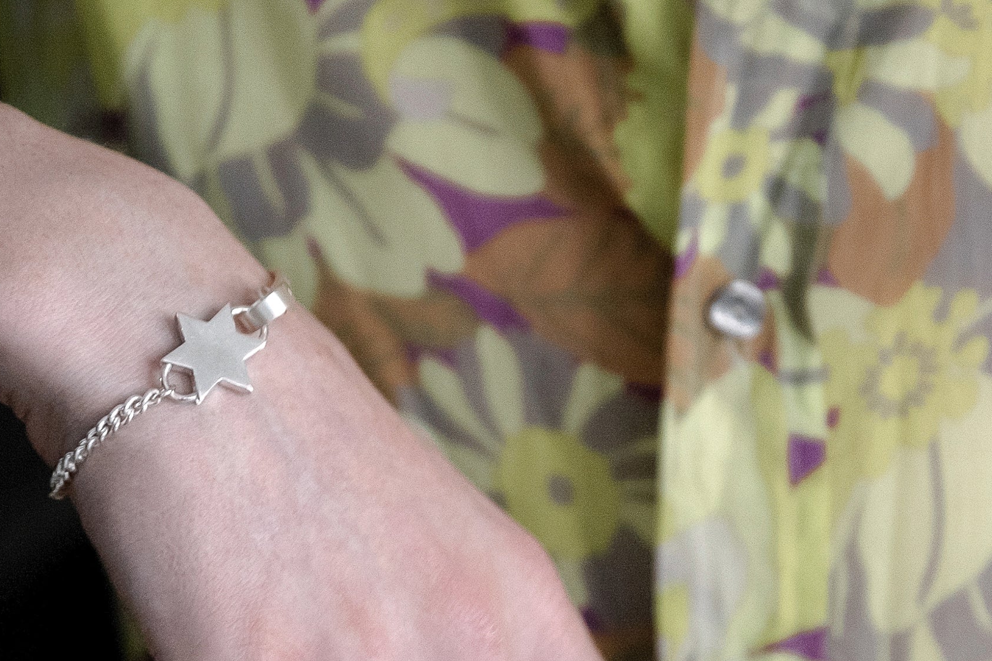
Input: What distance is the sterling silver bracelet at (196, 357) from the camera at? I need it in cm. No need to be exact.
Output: 25cm
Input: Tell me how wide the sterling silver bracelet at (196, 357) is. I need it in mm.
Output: 16mm
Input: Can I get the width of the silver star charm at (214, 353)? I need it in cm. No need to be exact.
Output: 2cm
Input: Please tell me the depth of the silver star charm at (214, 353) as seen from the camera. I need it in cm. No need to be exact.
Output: 26cm
